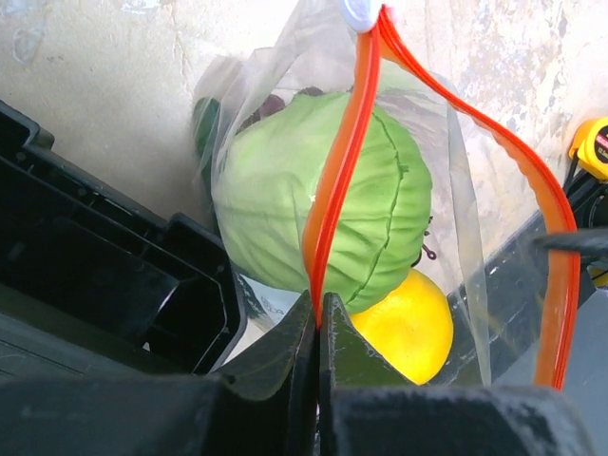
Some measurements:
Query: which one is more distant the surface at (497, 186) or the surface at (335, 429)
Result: the surface at (497, 186)
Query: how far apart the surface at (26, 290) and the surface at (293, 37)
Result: 25.5 cm
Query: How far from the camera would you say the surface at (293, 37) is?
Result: 32.0 cm
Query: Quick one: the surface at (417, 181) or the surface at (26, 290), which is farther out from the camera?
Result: the surface at (26, 290)
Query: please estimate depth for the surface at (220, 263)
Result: 23.9 cm
